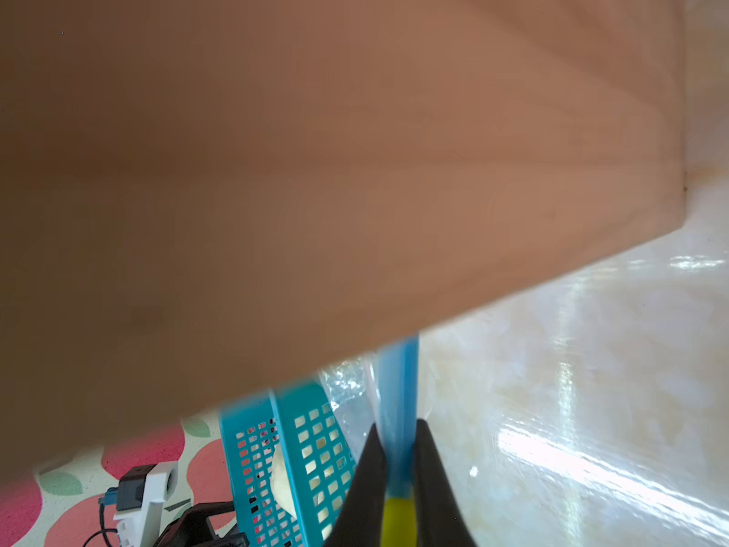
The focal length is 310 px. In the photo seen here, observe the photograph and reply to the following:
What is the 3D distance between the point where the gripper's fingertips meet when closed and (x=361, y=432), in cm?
19.0

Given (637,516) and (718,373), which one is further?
(637,516)

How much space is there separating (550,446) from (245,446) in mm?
358

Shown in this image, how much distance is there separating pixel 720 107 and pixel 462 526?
0.161 m

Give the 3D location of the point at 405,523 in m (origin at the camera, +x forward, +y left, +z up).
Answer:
(0.076, -0.011, -0.058)

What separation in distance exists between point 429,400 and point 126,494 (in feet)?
1.039

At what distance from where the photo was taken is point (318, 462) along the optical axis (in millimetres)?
257

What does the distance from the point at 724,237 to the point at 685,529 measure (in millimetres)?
123

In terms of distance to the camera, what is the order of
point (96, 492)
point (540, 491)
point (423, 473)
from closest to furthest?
point (423, 473)
point (540, 491)
point (96, 492)

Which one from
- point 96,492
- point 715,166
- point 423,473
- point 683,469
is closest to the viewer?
point 423,473

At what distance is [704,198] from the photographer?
10.7 cm

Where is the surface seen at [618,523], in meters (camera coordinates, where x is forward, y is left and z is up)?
(0.147, -0.131, -0.120)

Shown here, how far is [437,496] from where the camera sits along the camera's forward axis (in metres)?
0.066

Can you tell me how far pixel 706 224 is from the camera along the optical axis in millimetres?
107

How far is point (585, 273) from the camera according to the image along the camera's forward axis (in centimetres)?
14.5

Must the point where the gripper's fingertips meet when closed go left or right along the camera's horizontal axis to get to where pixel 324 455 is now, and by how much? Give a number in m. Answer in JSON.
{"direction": "left", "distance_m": 0.042}

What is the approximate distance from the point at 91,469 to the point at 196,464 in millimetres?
175

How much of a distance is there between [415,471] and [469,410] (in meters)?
0.162

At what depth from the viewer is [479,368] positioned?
0.205 meters

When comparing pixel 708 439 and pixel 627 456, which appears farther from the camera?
pixel 627 456

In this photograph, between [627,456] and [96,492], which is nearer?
[627,456]

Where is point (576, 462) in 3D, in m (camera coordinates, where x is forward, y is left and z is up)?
(0.160, -0.118, -0.098)

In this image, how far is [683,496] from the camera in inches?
4.91

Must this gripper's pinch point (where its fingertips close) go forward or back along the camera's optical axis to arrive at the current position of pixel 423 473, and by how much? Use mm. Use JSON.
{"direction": "back", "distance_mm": 23}

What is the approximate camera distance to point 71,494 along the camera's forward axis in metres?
0.626

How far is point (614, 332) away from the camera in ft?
0.453

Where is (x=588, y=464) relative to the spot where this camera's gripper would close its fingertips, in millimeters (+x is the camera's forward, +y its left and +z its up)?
(60, -110, -48)
